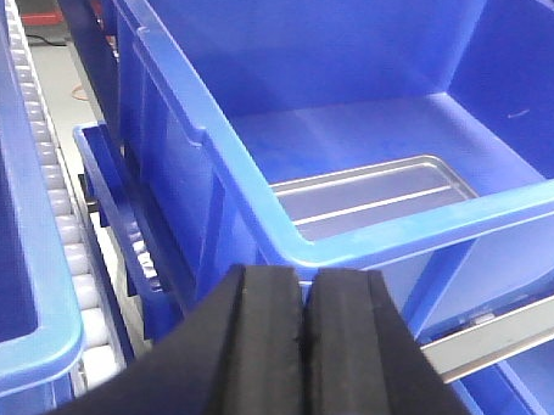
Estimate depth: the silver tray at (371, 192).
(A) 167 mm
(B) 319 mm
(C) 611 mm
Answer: C
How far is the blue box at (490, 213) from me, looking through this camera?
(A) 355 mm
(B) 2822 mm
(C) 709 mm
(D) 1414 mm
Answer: A
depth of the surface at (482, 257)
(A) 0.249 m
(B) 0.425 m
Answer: B
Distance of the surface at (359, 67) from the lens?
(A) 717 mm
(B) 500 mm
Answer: A
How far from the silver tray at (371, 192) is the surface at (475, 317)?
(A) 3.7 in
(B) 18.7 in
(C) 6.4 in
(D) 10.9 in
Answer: C
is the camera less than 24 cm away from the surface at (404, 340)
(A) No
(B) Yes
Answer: B
